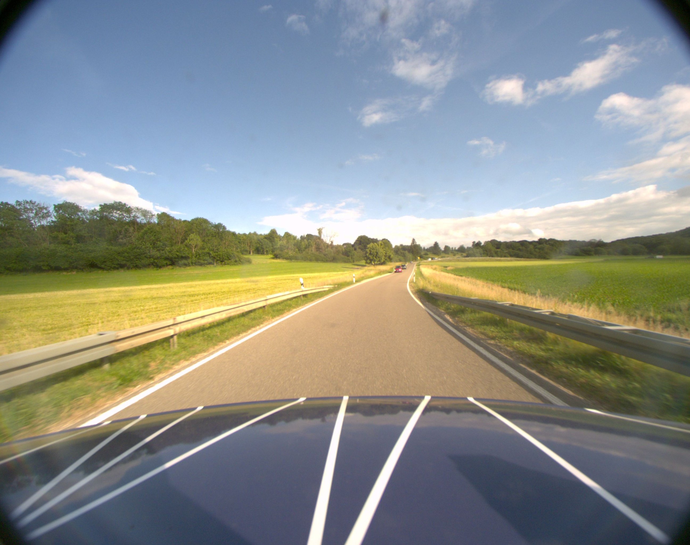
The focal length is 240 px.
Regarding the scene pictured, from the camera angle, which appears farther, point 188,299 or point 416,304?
point 188,299

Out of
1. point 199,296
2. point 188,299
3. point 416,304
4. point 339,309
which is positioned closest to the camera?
point 339,309

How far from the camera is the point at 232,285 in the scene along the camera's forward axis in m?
43.6

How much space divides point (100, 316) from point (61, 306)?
1290 centimetres

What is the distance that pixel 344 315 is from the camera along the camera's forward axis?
9.27 metres

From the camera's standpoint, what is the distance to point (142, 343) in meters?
3.93

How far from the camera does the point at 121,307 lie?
26.2 m

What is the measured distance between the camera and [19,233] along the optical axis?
77.9 meters

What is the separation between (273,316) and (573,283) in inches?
1729

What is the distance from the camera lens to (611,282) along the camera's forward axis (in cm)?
3599

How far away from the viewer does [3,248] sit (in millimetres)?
73054

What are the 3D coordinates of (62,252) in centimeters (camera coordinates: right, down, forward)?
(-8824, -707, 7520)

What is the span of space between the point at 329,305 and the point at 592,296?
92.9 feet

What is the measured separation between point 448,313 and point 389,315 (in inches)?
85.7

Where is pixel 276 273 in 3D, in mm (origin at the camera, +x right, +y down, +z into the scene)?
(-21288, -648, 74154)

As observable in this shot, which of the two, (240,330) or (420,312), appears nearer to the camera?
(240,330)

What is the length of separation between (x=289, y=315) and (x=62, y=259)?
109 m

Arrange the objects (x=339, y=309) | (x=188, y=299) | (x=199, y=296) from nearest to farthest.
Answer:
(x=339, y=309) → (x=188, y=299) → (x=199, y=296)

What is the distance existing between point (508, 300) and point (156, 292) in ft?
149

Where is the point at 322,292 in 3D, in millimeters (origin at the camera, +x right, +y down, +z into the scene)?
(-1554, 1112, 15930)

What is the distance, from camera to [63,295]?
122 feet

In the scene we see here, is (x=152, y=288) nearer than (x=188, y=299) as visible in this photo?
No

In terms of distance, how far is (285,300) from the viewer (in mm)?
10047
